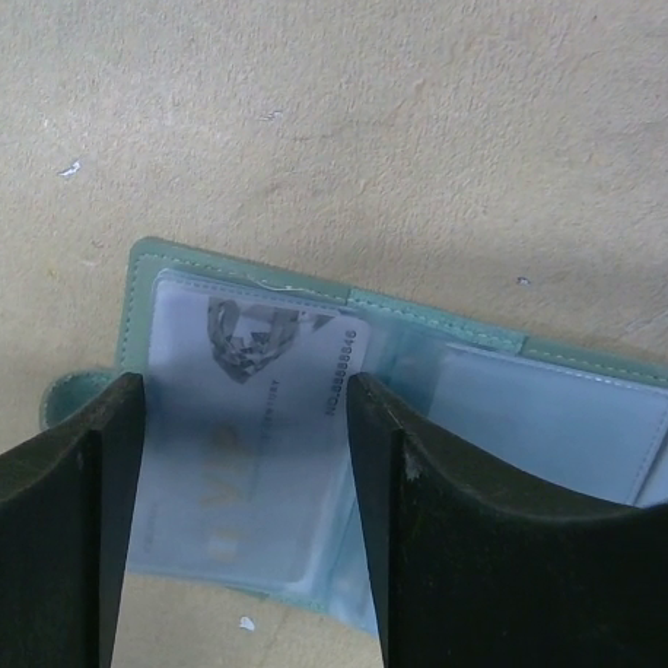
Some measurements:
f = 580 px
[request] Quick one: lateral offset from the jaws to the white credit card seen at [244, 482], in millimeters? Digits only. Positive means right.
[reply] -1
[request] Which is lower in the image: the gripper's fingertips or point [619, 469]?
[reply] point [619, 469]
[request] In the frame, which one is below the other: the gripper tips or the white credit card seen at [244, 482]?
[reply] the white credit card seen at [244, 482]
